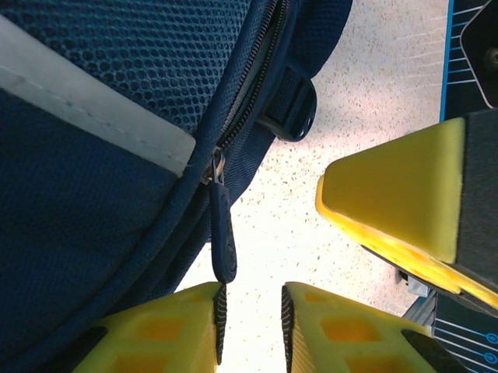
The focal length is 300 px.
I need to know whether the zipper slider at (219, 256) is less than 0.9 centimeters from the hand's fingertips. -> nope
